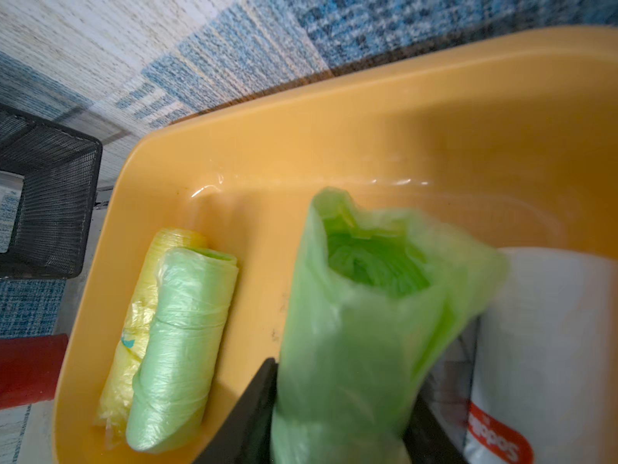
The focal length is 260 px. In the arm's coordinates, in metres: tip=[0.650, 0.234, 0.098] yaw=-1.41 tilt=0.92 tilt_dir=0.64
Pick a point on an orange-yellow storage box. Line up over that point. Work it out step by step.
Orange-yellow storage box: pixel (366, 99)
Going straight down, the gripper lands at: (332, 378)
Error right in the picture ≈ 0.018 m
Error up in the picture ≈ 0.105 m
Picture right, in the arm's axes = (cos(yaw), sin(yaw)) = (cos(-1.41), sin(-1.41)) = (0.160, -0.987)
Picture up, in the arm's axes = (-sin(yaw), cos(yaw)) = (0.987, 0.160)
Move = error right · picture right + error up · picture up = 0.018 · (0.160, -0.987) + 0.105 · (0.987, 0.160) = (0.107, -0.001) m
Target = tip + move = (0.650, 0.234) + (0.107, -0.001) = (0.757, 0.233) m
Distance to move = √(0.107² + (-0.001)²) = 0.107 m
Lined up to begin with (within 0.02 m)? 0.107 ≥ 0.02, so no
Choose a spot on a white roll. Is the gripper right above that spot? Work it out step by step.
White roll: pixel (545, 342)
Going straight down, the gripper lands at: (332, 378)
Error right in the picture ≈ 0.067 m
Error up in the picture ≈ 0.013 m
Picture right, in the arm's axes = (cos(yaw), sin(yaw)) = (cos(-1.41), sin(-1.41)) = (0.160, -0.987)
Picture up, in the arm's axes = (-sin(yaw), cos(yaw)) = (0.987, 0.160)
Move = error right · picture right + error up · picture up = 0.067 · (0.160, -0.987) + 0.013 · (0.987, 0.160) = (0.024, -0.064) m
Target = tip + move = (0.650, 0.234) + (0.024, -0.064) = (0.674, 0.170) m
Distance to move = √(0.024² + (-0.064)²) = 0.068 m
Lined up (within 0.02 m)? 0.068 ≥ 0.02, so no
